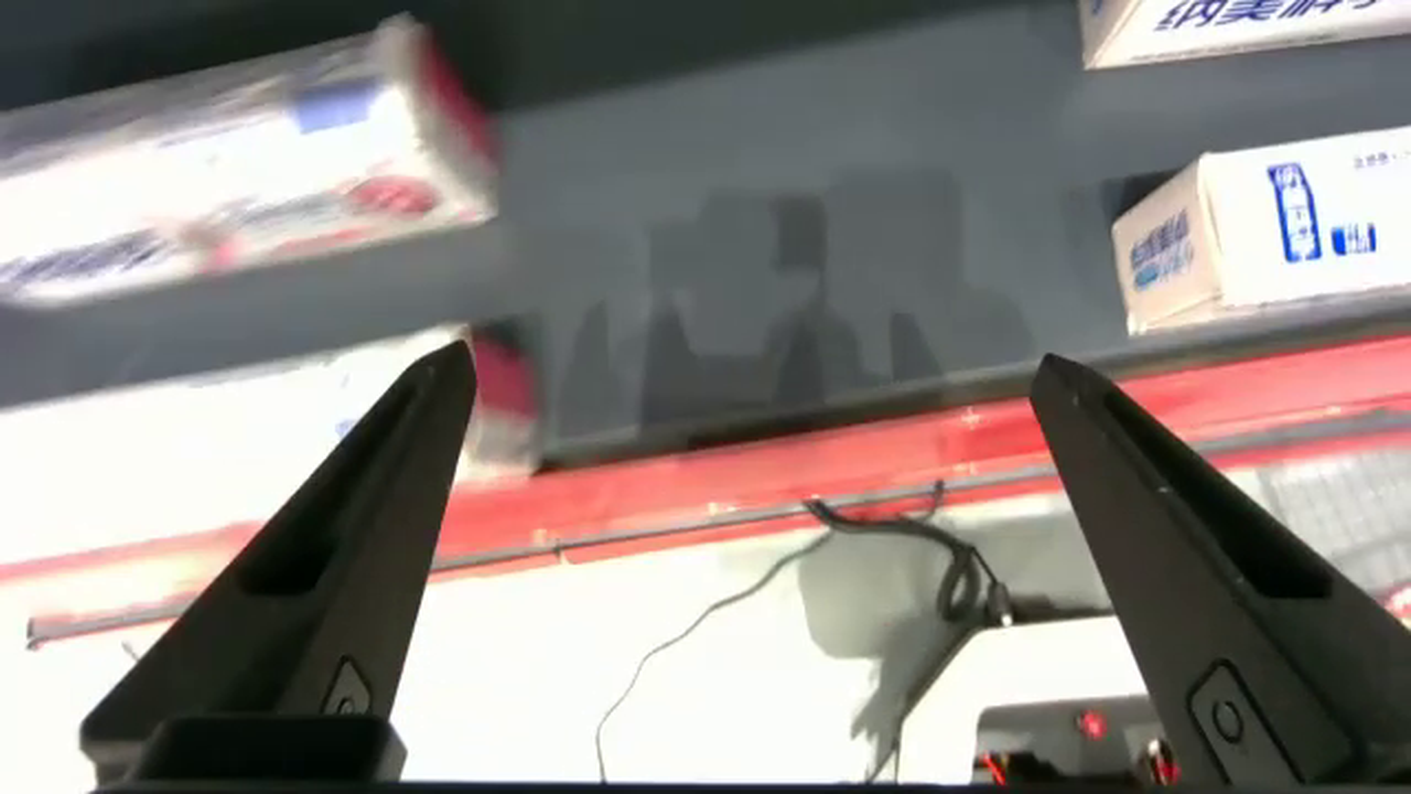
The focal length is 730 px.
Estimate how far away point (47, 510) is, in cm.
23.0
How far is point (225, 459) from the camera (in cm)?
22.0
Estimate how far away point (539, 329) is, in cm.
27.3
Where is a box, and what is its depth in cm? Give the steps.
Position in the image: (1275, 228)
Edges: (1256, 151), (1281, 303)
Apparent size = sqrt((1281 - 1256)^2 + (303 - 151)^2) = 154 px
Real size: about 4.1 cm
Distance = focal length * real size / apparent size = 730 * 4.1 / 154 = 19.4 cm
